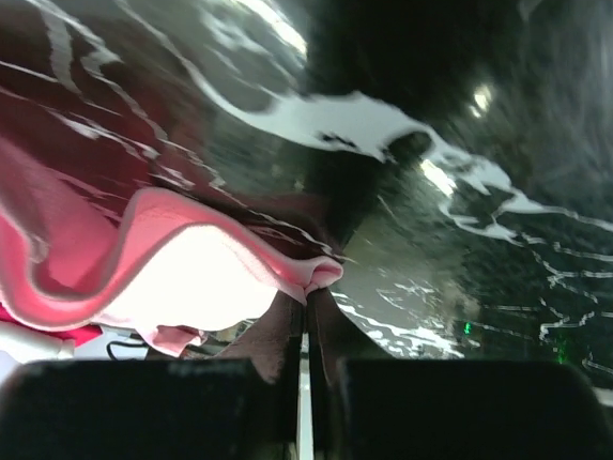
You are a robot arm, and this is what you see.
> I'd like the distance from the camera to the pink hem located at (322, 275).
12.8 cm
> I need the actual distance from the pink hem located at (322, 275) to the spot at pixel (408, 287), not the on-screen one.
2.9 cm
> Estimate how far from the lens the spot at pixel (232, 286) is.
16.2 cm
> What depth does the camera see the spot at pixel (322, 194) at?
9.0 cm
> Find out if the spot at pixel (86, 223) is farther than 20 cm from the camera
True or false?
false
